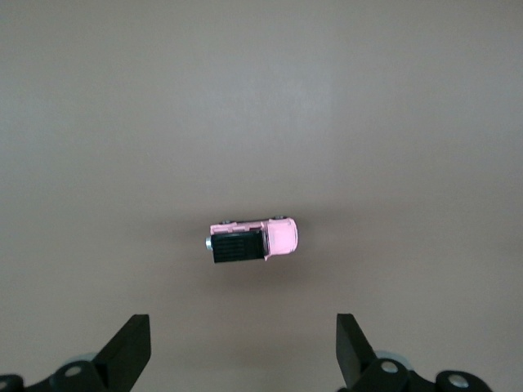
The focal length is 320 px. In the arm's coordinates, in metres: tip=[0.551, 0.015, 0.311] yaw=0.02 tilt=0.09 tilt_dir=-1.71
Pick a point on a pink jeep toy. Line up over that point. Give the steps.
Pink jeep toy: at (234, 241)
Where the gripper would land: (260, 203)
Offset right in the image ≈ -0.035 m
Offset up in the image ≈ -0.043 m
Image right, in the arm's axes = (cos(yaw), sin(yaw)) = (cos(0.02), sin(0.02)) = (1.000, 0.020)
Image up, in the arm's axes = (-sin(yaw), cos(yaw)) = (-0.020, 1.000)
Move = offset right × image right + offset up × image up = -0.035 × (1.000, 0.020) + (-0.043) × (-0.020, 1.000) = (-0.034, -0.044) m
Target = tip + move = (0.551, 0.015) + (-0.034, -0.044) = (0.517, -0.029) m
Length of the move = √((-0.034)² + (-0.044)²) = 0.056 m
Lined up to begin with (within 0.02 m)? 0.056 ≥ 0.02, so no
